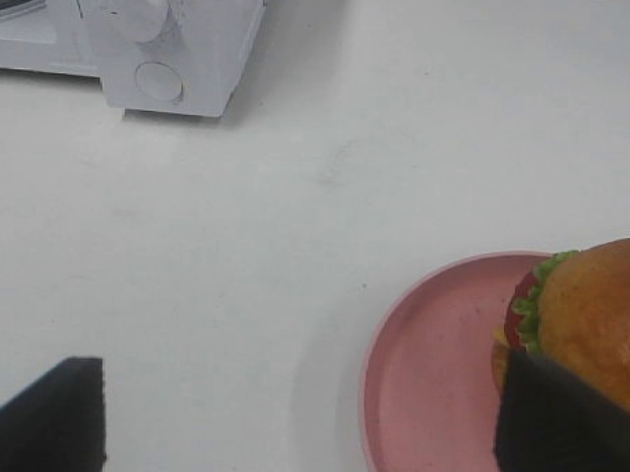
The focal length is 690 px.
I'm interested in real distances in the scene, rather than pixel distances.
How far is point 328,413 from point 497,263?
0.14 metres

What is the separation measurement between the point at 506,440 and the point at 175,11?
40.9 cm

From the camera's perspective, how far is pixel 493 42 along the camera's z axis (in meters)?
0.62

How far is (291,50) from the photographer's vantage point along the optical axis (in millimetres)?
615

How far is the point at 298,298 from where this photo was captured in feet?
1.44

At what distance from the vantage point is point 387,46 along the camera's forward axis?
620 millimetres

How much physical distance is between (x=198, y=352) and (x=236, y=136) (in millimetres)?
194

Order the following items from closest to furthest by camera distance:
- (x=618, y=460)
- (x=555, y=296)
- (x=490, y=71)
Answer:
(x=618, y=460), (x=555, y=296), (x=490, y=71)

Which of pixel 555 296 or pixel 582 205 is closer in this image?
pixel 555 296

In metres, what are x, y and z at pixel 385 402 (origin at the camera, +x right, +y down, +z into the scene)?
(0.039, 0.091, 0.383)

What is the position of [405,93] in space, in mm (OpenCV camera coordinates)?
(75, -119, 576)

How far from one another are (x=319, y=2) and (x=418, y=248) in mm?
316

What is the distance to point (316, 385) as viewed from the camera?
400 mm

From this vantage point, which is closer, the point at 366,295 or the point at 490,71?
the point at 366,295

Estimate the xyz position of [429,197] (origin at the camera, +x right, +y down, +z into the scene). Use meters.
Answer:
(0.083, -0.028, 0.497)

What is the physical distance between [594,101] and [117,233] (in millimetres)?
392

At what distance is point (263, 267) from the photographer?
0.46m

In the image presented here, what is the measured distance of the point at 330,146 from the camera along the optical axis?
533mm

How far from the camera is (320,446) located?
0.38 m

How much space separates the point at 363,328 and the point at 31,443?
13.53 inches

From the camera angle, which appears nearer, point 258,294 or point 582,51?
point 258,294

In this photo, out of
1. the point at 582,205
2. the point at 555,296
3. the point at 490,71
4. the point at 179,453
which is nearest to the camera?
the point at 555,296

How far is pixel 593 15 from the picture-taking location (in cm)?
65.0
